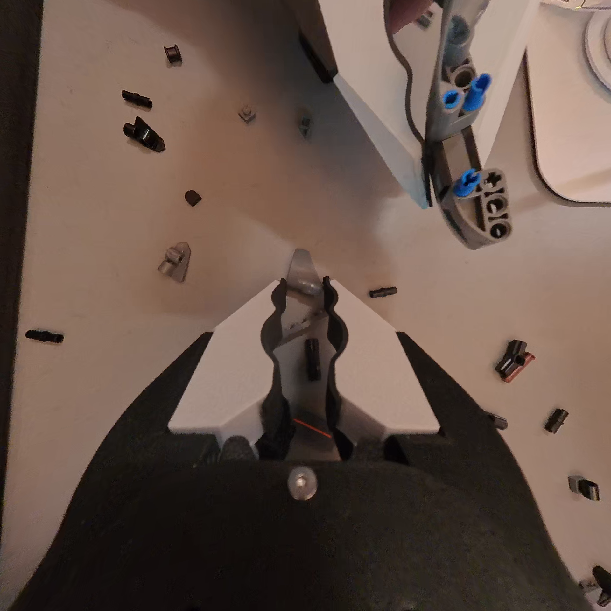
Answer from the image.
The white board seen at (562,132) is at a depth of 18.0 cm.
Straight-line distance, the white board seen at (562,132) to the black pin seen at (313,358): 23.4 cm.
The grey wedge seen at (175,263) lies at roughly 15.0 cm from the camera.
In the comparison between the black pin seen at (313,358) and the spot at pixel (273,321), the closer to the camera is the spot at pixel (273,321).
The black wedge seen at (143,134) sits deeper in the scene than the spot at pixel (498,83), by 6.5 cm.
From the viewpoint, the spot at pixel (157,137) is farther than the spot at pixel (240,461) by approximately 10.5 cm.
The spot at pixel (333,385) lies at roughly 7.4 cm from the camera.
